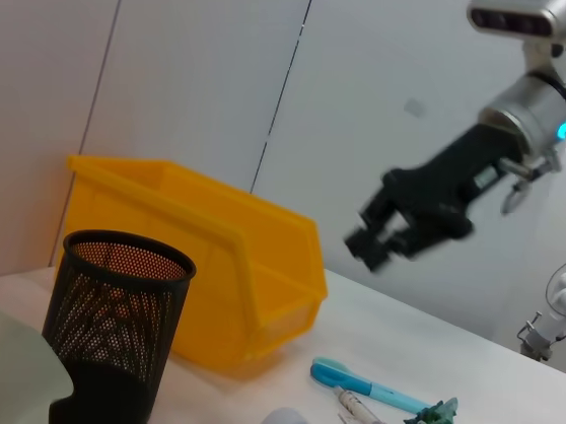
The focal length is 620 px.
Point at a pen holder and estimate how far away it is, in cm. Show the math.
Pixel: (118, 319)
Endpoints: (46, 318), (170, 347)
Span in the image = √((170 - 46)² + (347 - 318)²) = 127 px
Actual span ≈ 7.7 cm
Depth = focal length × actual span / span in the image = 620 × 7.7 / 127 = 37.6 cm
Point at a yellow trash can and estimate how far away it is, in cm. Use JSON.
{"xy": [218, 262], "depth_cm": 47.2}
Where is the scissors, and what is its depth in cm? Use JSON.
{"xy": [361, 383], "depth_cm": 53.8}
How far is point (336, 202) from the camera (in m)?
0.927
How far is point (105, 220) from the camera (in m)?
0.520
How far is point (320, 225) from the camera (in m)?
0.938
